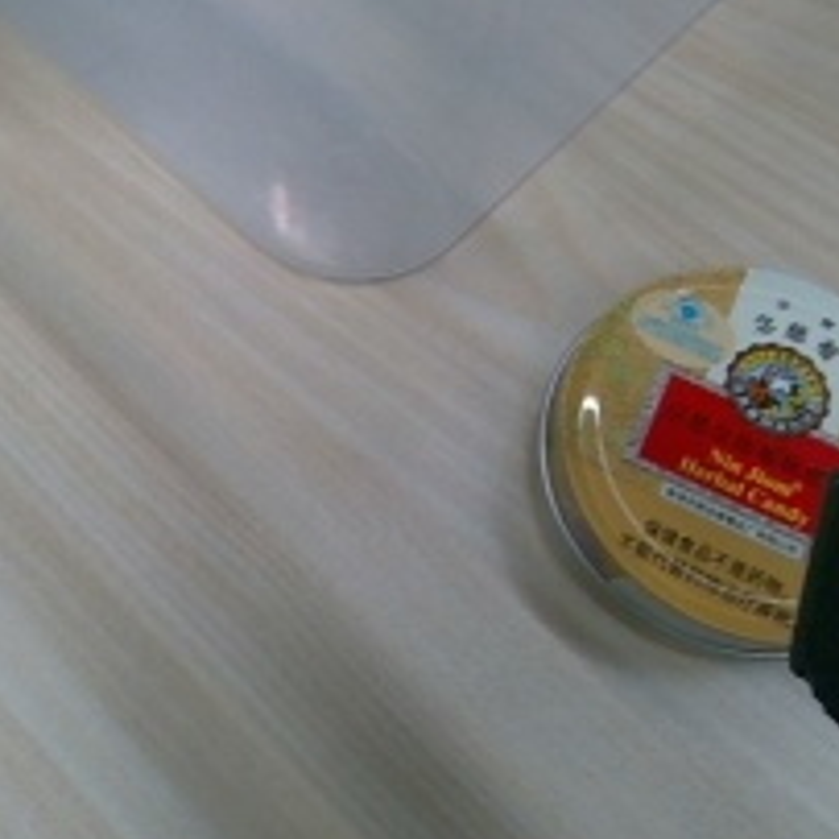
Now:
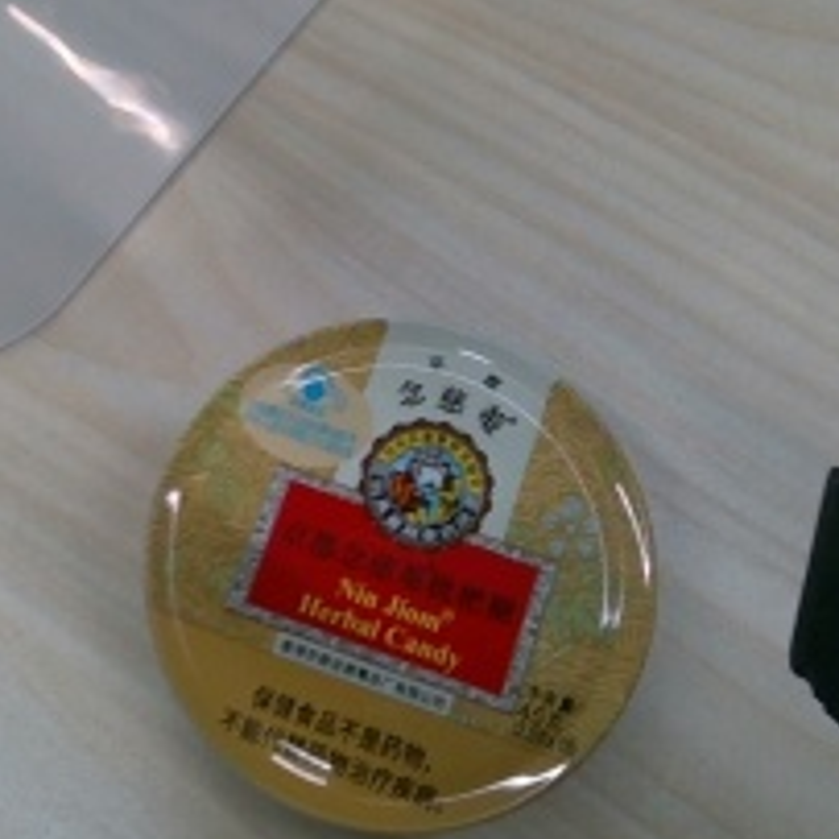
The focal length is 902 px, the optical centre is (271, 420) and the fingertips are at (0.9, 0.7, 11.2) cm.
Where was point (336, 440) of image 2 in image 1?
[707, 349]
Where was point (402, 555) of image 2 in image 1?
[760, 438]
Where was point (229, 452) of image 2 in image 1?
[623, 347]
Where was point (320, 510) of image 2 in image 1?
[695, 398]
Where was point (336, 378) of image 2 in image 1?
[706, 305]
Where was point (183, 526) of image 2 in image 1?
[589, 396]
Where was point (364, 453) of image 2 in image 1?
[729, 361]
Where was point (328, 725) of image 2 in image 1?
[704, 554]
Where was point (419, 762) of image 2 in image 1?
[777, 591]
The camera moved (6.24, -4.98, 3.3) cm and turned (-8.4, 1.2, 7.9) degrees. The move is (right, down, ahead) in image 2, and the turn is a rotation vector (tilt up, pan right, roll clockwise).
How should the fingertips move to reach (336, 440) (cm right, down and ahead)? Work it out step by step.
Same point in image 1: (707, 349)
Lens distortion: small
Corrected for the turn = (707, 349) rotated by (8.4, -1.2, -7.9) degrees = (672, 155)
Disparity in x = 672 - 336 = 336 px
Pixels from centre = 672 - 271 = 401 px
Depth = (focal length * move right - pixels from centre * move ahead) / disparity = (902 * 6.24 - 401 * 3.3) / 336 = (5628.48 - 1323.3) / 336 = 4305.18 / 336 = 12.8 cm
Right of the camera = (x - centre x) * depth / focal length = (336 - 271) * 12.8 / 902 = 0.9 cm
Down from the camera = (y - centre y) * depth / focal length = (440 - 420) * 12.8 / 902 = 0.3 cm
Offset = (right, down, depth) - fingertips = (0.9, 0.3, 12.8) - (0.9, 0.7, 11.2) = (0.0, -0.4, 1.6) cm
Between the fingers? no
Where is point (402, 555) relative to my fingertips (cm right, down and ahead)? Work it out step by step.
Same point in image 1: (760, 438)
Lens distortion: small
Corrected for the turn = (760, 438) rotated by (8.4, -1.2, -7.9) degrees = (731, 239)
Disparity in x = 731 - 402 = 329 px
Pixels from centre = 731 - 271 = 460 px
Depth = (focal length * move right - pixels from centre * move ahead) / disparity = (902 * 6.24 - 460 * 3.3) / 329 = (5628.48 - 1518) / 329 = 4110.48 / 329 = 12.5 cm
Right of the camera = (x - centre x) * depth / focal length = (402 - 271) * 12.5 / 902 = 1.8 cm
Down from the camera = (y - centre y) * depth / focal length = (555 - 420) * 12.5 / 902 = 1.9 cm
Offset = (right, down, depth) - fingertips = (1.8, 1.9, 12.5) - (0.9, 0.7, 11.2) = (0.9, 1.2, 1.3) cm
Between the fingers? maybe
